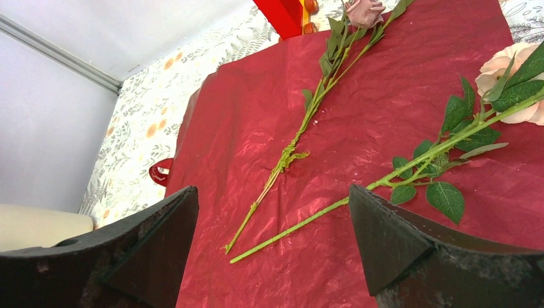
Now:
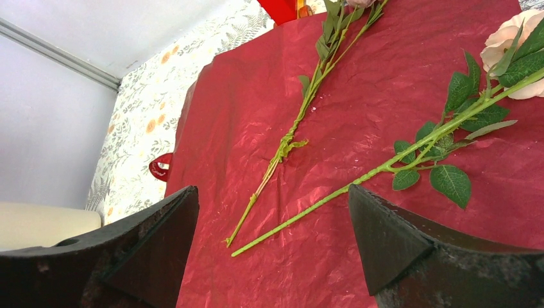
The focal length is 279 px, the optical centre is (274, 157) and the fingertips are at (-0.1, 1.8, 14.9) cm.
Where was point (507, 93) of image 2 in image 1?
[499, 117]
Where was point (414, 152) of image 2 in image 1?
[411, 168]
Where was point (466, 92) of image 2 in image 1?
[462, 114]
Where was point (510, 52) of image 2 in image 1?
[502, 80]
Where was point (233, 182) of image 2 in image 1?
[233, 190]
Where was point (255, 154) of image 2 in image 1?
[256, 164]
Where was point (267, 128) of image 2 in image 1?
[270, 139]
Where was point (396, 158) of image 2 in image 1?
[394, 173]
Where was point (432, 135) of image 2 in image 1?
[429, 153]
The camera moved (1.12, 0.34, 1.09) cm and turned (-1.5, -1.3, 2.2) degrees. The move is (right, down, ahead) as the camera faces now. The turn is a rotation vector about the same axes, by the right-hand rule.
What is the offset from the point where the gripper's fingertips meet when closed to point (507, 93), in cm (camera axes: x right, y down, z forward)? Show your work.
Same point in image 1: (499, 117)
Lens distortion: small
Corrected for the turn = (499, 117) rotated by (1.5, 1.3, -2.2) degrees = (509, 100)
Parallax in y = 100 − 93 = 7 px, too small to triangulate
Depth ≈ 21.7 cm
Right of the camera ≈ 18.4 cm
Down from the camera ≈ -5.1 cm
Offset = (right, down, depth) − fingertips = (18.4, -5.1, 21.7) − (-0.1, 1.8, 14.9) = (18.5, -6.9, 6.8) cm
Between the fingers? no
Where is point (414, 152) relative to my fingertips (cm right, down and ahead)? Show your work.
Same point in image 1: (411, 168)
Lens distortion: small
Corrected for the turn = (411, 168) rotated by (1.5, 1.3, -2.2) degrees = (419, 155)
Parallax in x = 419 − 414 = 5 px, too small to triangulate
Depth ≈ 26.6 cm
Right of the camera = (x − centre x) × depth ÷ focal length = (414 − 274) × 26.6 ÷ 279 = 13.3 cm
Down from the camera = (y − centre y) × depth ÷ focal length = (152 − 157) × 26.6 ÷ 279 = -0.5 cm
Offset = (right, down, depth) − fingertips = (13.3, -0.5, 26.6) − (-0.1, 1.8, 14.9) = (13.4, -2.3, 11.7) cm
Between the fingers? no
